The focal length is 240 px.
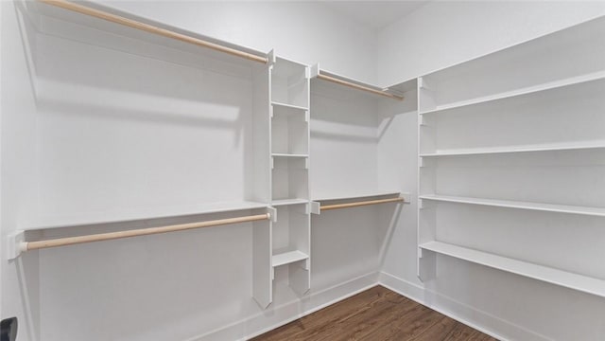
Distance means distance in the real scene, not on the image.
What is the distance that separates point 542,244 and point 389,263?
132 cm

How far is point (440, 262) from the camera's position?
2279 millimetres

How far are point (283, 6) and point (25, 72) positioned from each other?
1788 mm

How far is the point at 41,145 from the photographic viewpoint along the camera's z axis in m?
1.29

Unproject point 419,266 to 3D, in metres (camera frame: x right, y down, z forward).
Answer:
(1.05, 0.86, 2.19)

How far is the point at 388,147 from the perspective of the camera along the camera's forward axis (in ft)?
8.89

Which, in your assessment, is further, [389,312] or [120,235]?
[389,312]

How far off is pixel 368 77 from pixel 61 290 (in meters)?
3.04

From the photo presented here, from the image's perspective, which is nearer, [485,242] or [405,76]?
[485,242]

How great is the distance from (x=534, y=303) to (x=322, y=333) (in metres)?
1.56

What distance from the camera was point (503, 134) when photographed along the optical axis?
74.5 inches

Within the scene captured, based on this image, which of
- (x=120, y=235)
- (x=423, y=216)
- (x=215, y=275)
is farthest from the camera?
(x=423, y=216)

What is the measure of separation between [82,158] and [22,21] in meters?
0.67

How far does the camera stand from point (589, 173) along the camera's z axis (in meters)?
1.54

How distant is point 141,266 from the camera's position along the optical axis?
1.54 meters

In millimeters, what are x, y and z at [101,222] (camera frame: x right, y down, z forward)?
(-973, 249, 1183)

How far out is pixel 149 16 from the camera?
157cm

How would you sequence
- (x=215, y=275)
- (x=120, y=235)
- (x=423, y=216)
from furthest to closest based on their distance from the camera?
(x=423, y=216)
(x=215, y=275)
(x=120, y=235)

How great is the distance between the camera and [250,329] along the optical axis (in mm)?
1935

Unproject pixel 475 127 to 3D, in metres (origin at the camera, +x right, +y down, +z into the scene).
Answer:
(1.45, -0.36, 2.05)

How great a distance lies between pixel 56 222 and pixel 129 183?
1.27 ft

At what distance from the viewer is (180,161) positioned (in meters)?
1.67
